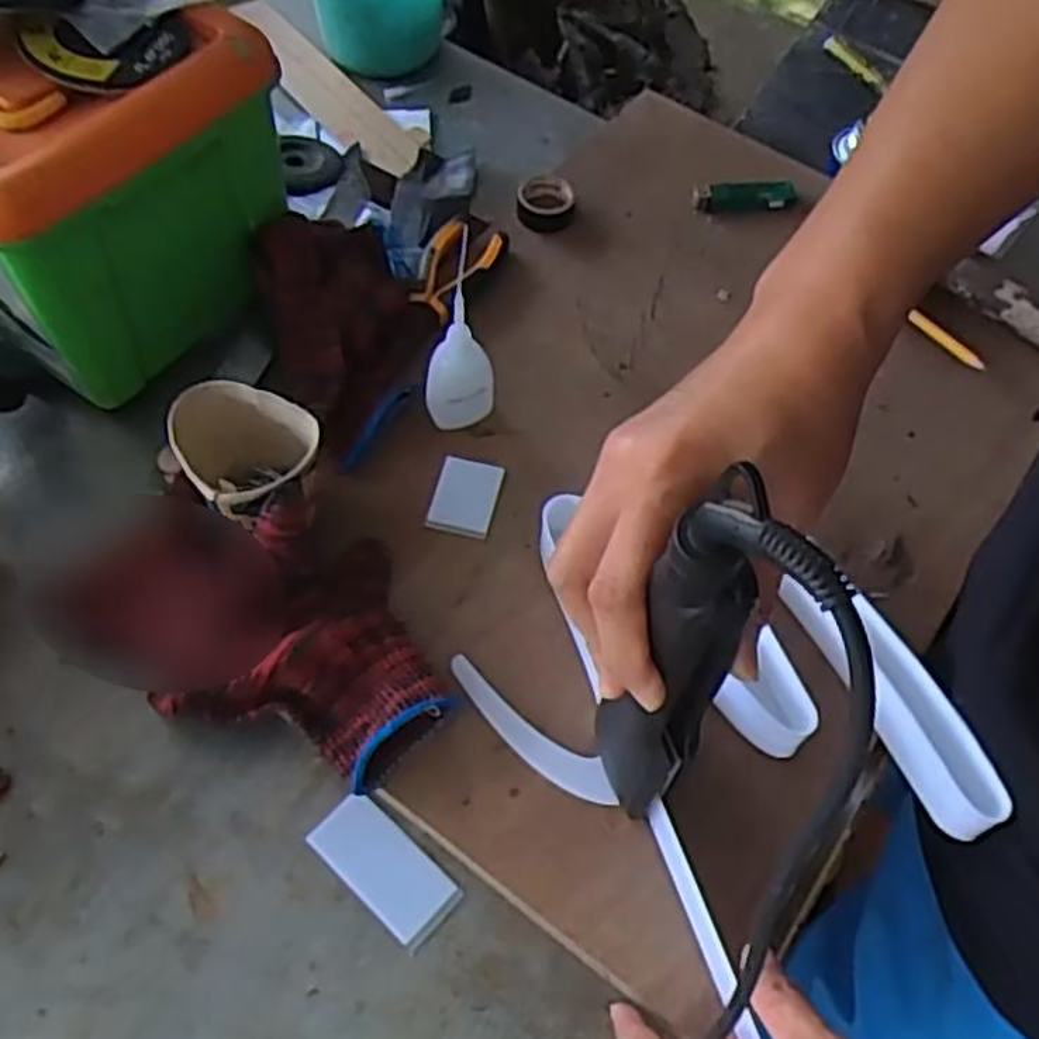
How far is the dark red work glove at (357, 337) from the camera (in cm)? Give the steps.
Opposite edges: (268, 223), (389, 396)
True size ≈ 14.3 cm
Size in the image = √((389 − 268)² + (396 − 223)²) = 211 px
Focal length ≈ 950 px
Depth = focal length × true size / size in the image = 950 × 14.3 / 211 = 64.4 cm
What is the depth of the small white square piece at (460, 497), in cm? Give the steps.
Opposite edges: (475, 461), (455, 534)
True size ≈ 4.8 cm
Size in the image = √((475 − 455)² + (534 − 461)²) = 76 px
Depth = focal length × true size / size in the image = 950 × 4.8 / 76 = 60.0 cm
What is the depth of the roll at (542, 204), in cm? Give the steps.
Opposite edges: (516, 204), (576, 204)
True size ≈ 4.6 cm
Size in the image = 576 − 516 = 60 px
Depth = focal length × true size / size in the image = 950 × 4.6 / 60 = 72.8 cm
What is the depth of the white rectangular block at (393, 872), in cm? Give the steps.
Opposite edges: (331, 811), (439, 923)
True size ≈ 8.3 cm
Size in the image = √((439 − 331)² + (923 − 811)²) = 156 px
Depth = focal length × true size / size in the image = 950 × 8.3 / 156 = 50.5 cm
